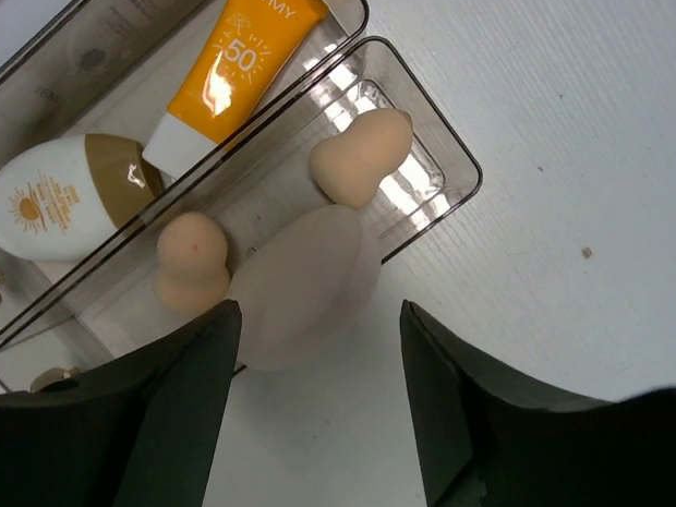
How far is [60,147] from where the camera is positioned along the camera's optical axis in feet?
0.70

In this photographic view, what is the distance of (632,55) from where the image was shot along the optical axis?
22.4 centimetres

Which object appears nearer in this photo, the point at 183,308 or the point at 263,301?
the point at 263,301

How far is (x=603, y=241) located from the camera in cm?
23.9

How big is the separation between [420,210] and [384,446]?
0.15 metres

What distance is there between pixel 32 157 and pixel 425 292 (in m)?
0.22

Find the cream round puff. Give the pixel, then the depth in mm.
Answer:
[304, 280], 173 mm

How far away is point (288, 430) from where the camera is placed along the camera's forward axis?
10.27 inches

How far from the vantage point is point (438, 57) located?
22.6 cm

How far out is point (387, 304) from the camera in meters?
0.25

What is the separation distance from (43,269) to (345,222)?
0.621 ft

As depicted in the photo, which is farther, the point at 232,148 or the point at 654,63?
the point at 654,63

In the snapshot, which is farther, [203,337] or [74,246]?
[74,246]

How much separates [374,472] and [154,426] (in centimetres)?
21.6

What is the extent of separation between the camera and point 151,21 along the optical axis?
0.676 ft

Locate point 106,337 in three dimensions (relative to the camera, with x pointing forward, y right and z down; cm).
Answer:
(25.3, -13.9, 5.0)

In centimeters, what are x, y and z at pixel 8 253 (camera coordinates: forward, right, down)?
(23.8, -18.6, 0.0)

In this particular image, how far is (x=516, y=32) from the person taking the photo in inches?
8.81
